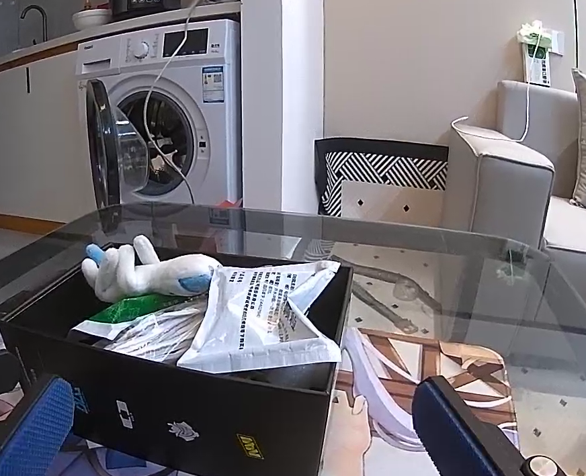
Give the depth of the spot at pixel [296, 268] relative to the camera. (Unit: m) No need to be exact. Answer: 0.23 metres
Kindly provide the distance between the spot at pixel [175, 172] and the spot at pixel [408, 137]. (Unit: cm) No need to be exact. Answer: 91 centimetres
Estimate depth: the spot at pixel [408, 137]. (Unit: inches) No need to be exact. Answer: 62 inches
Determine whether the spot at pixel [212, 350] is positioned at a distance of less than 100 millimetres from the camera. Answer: no
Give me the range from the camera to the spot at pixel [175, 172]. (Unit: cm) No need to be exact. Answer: 126 centimetres
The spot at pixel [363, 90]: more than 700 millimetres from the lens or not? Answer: yes
